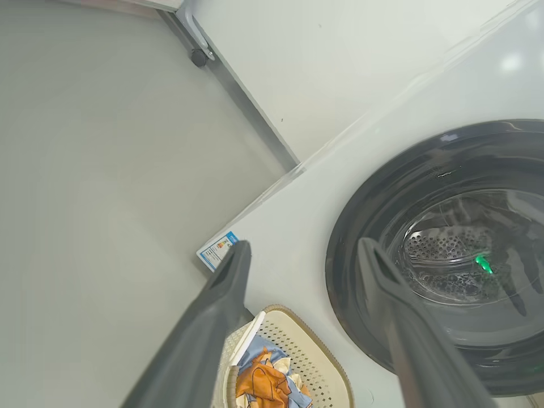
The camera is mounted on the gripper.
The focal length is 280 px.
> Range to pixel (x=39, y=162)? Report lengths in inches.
16.6 in
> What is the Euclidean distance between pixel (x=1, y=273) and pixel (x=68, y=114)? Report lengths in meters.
0.270 m
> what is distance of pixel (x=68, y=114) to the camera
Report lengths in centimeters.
48.3 cm
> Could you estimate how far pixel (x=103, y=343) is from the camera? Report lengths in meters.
0.388 m
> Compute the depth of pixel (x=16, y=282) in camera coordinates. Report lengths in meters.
0.349 m
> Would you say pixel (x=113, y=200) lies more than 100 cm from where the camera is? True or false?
false
